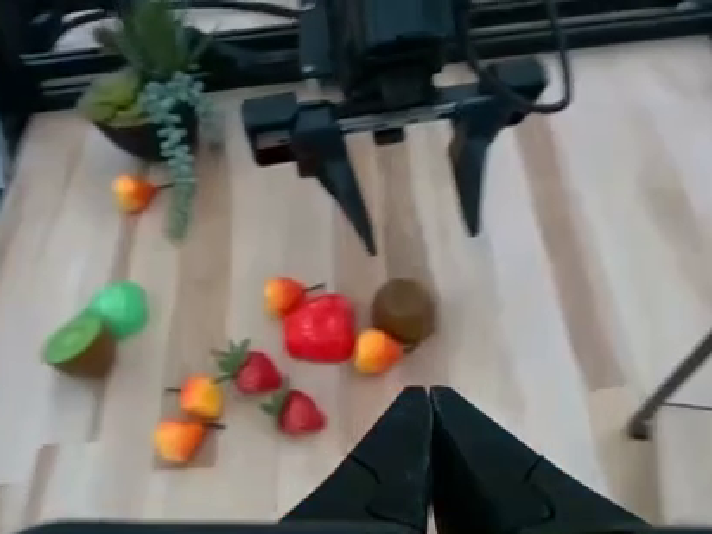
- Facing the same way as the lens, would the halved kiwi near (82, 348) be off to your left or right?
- Left
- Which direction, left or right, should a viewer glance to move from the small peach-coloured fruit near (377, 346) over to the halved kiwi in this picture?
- Left
